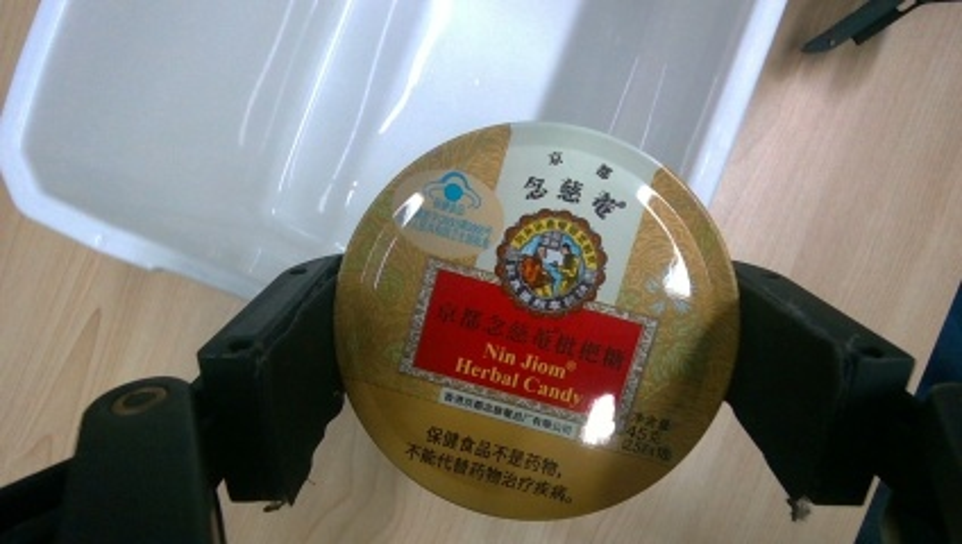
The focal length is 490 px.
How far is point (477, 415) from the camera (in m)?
0.085
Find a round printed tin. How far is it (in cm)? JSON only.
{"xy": [536, 323], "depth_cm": 8.3}
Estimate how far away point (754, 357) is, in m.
0.083
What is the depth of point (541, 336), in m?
0.083
